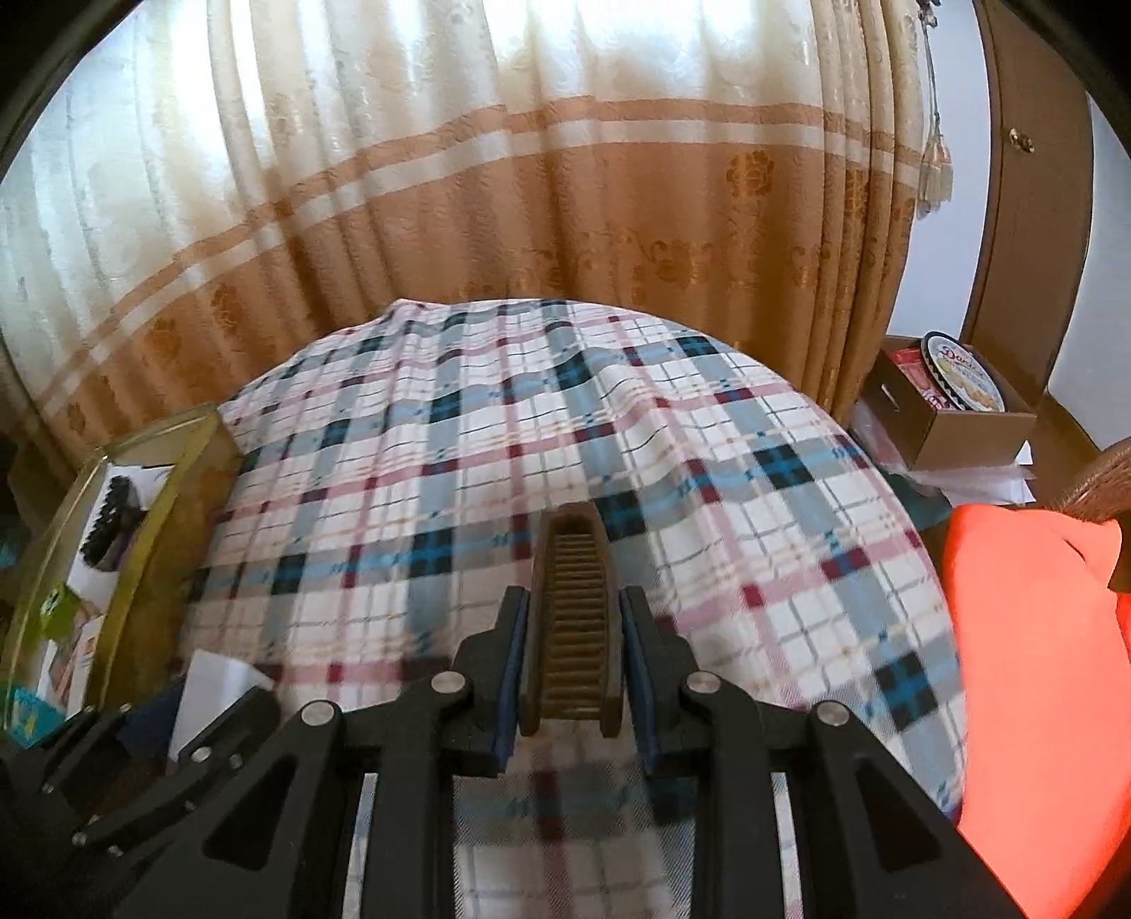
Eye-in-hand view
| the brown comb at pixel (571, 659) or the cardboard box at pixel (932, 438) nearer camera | The brown comb. |
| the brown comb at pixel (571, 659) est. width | 2.3 cm. |
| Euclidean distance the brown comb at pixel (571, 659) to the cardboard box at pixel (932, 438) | 78.7 cm. |
